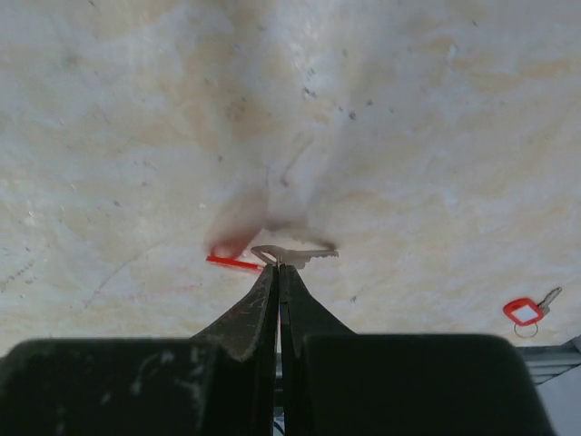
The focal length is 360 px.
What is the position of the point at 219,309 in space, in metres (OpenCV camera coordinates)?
(-0.046, 0.057, 0.228)

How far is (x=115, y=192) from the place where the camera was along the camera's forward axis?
0.483 feet

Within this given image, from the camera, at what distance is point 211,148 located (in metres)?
0.14

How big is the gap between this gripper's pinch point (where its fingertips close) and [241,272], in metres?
0.06

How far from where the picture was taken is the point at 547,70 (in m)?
0.13

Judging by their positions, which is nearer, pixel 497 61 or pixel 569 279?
pixel 497 61

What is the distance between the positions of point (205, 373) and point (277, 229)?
0.15 m

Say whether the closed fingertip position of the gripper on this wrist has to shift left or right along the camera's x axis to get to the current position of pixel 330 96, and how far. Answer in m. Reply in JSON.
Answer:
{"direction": "right", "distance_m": 0.018}

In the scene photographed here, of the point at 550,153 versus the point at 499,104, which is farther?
the point at 550,153

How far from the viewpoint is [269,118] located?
132 mm

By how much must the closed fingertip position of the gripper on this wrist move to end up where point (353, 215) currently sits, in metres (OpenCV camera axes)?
(0.035, -0.023, 0.030)

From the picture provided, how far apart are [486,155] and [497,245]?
0.08 metres

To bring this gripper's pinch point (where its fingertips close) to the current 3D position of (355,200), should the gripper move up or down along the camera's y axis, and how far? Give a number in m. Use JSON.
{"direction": "up", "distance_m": 0.030}

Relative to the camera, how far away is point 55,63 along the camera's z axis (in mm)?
107

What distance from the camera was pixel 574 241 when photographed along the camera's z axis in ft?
0.74

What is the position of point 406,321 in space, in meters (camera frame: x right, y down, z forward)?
(0.091, 0.079, 0.279)

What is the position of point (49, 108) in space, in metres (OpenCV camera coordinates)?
(-0.080, -0.038, 0.117)

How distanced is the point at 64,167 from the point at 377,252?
159 mm

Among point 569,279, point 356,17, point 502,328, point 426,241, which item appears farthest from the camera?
point 502,328

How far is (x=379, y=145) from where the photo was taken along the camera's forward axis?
0.15 m

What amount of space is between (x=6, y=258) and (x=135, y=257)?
0.06 metres

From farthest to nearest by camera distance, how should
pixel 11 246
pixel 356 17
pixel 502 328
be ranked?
pixel 502 328 > pixel 11 246 > pixel 356 17

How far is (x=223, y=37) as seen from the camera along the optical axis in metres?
0.11

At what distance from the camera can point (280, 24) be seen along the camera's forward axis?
0.11m

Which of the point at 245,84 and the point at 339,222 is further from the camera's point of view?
the point at 339,222

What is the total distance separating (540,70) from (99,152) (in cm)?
16.8

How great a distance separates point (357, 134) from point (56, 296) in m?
0.18
